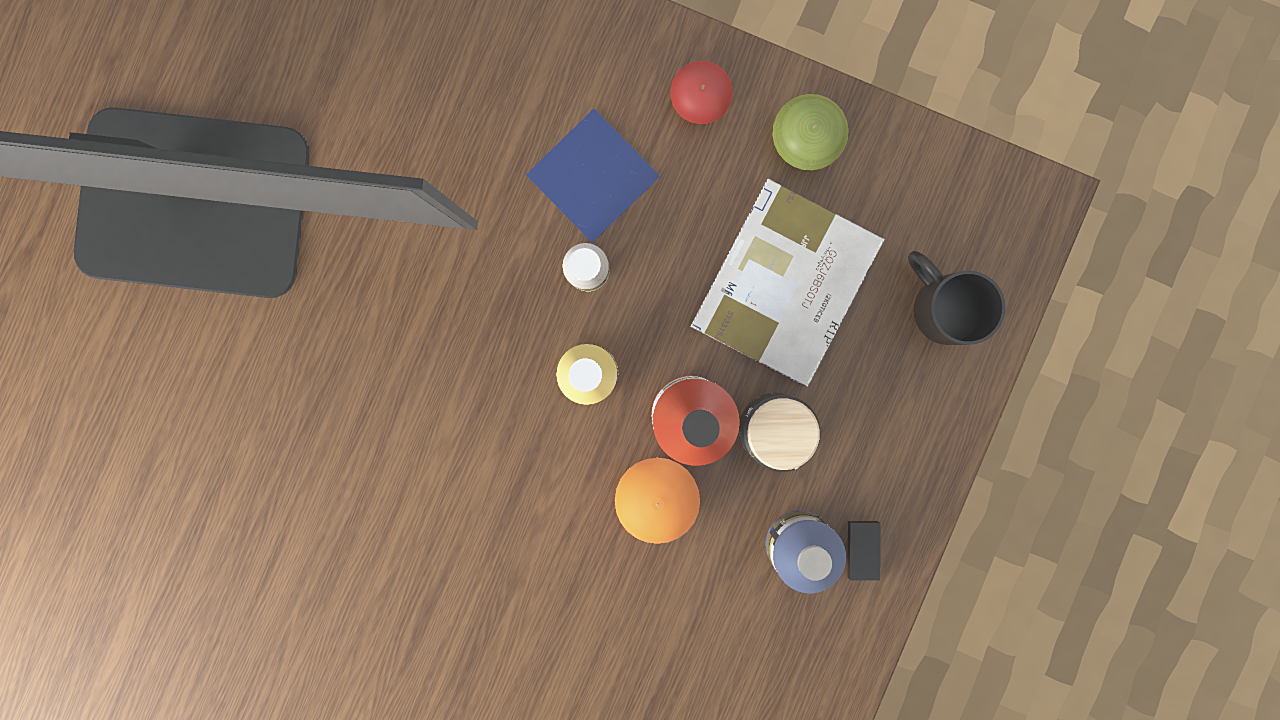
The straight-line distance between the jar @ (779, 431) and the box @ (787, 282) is 16 centimetres.
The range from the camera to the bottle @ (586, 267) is 151 centimetres.
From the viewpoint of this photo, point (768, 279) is 158 centimetres away.
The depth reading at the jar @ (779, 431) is 150 centimetres.
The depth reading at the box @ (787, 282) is 158 centimetres.
